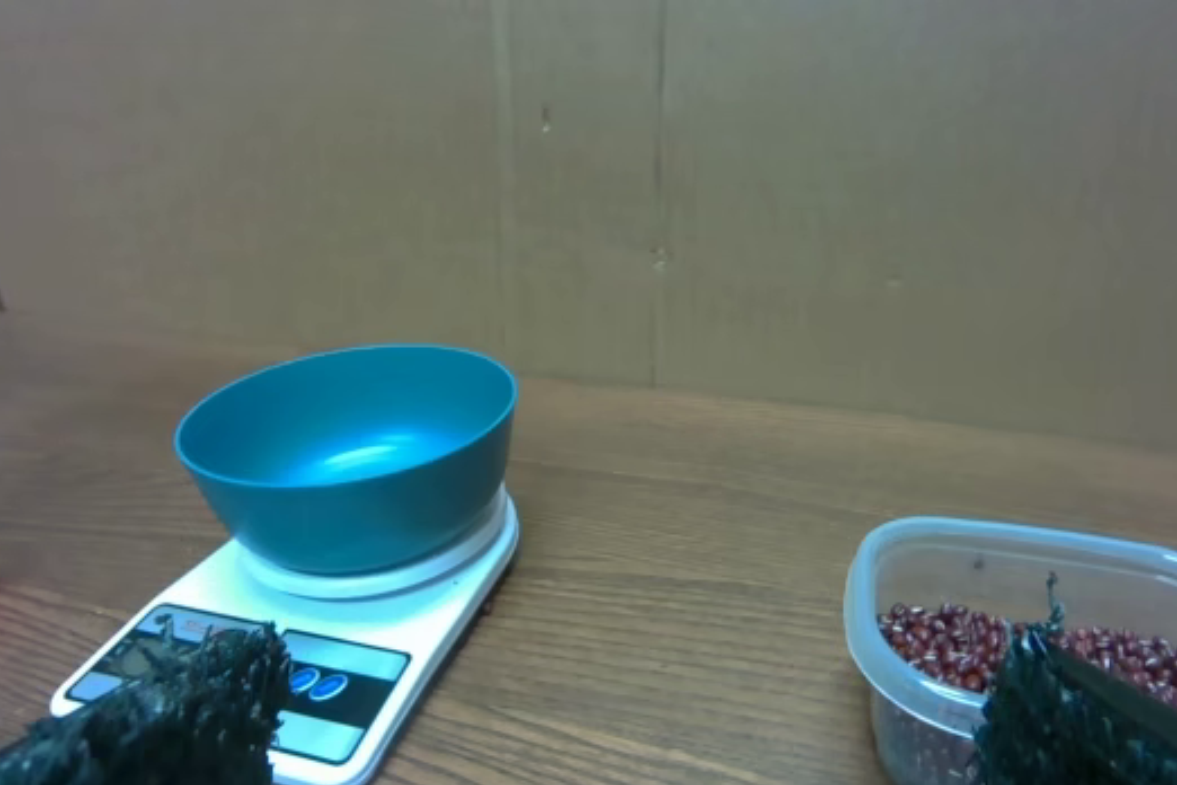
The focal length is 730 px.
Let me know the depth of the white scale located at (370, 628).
13.5 inches

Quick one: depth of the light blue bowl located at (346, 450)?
17.6 inches

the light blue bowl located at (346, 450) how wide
5.5 inches

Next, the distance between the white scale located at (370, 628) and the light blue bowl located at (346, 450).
5.6 inches

